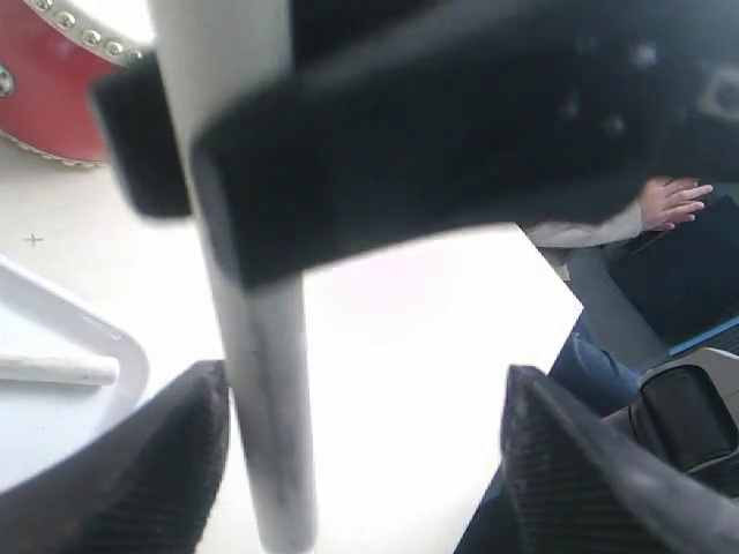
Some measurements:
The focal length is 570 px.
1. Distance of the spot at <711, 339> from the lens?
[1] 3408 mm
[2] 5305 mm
1
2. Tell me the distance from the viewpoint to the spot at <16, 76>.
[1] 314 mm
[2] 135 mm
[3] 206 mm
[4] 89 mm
1
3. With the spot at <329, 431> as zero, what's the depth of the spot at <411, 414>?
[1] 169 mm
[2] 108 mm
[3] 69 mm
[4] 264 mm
3
